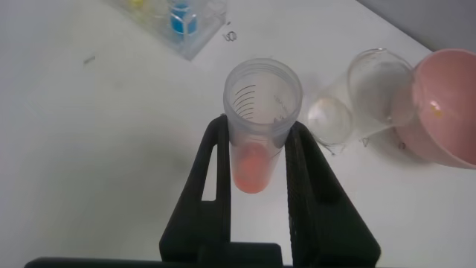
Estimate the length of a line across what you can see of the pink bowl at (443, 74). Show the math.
Physical span ≈ 13.2 cm
Edges: (436, 52), (436, 161)
Apparent span = 161 − 52 = 109 px
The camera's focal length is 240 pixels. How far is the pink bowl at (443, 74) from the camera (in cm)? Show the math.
Distance from the camera = focal length × physical span / apparent span = 240 × 13.2 / 109 = 29.1 cm
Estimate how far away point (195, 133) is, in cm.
29.7
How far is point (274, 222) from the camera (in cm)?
28.2
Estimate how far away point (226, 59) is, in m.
0.329
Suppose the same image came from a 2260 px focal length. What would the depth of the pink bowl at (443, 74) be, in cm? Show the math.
Distance from the camera = focal length × physical span / apparent span = 2260 × 13.2 / 109 = 273.7 cm
